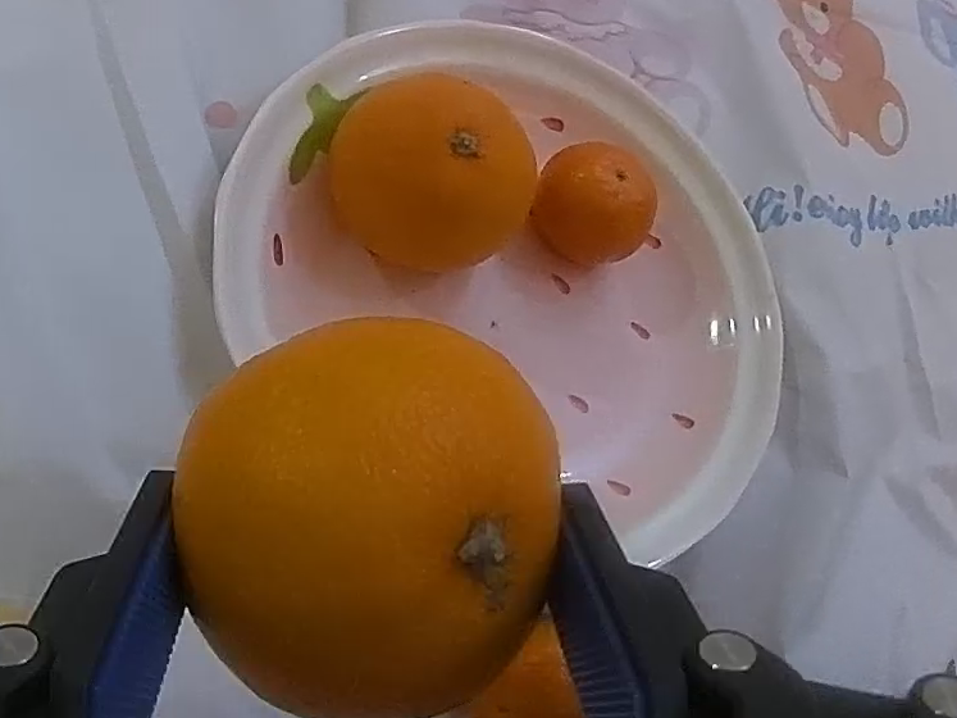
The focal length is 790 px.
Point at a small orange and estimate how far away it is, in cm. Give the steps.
Position in the image: (600, 200)
Opposite edges: (573, 261), (617, 146)
Apparent size = √((617 − 573)² + (261 − 146)²) = 123 px
Physical size ≈ 4.3 cm
Depth = focal length × physical size / apparent size = 790 × 4.3 / 123 = 27.6 cm
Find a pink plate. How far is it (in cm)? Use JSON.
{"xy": [650, 357], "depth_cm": 27.1}
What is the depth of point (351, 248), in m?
0.253
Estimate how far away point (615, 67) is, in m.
0.311
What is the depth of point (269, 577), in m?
0.092
